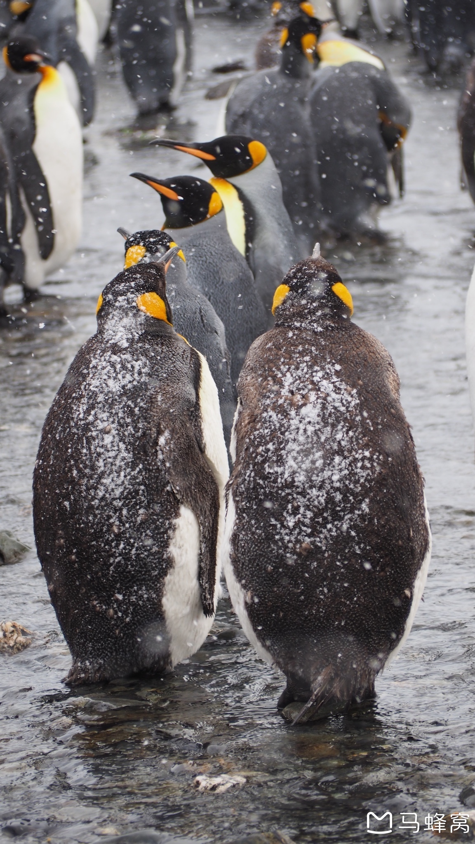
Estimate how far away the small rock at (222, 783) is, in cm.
437.1
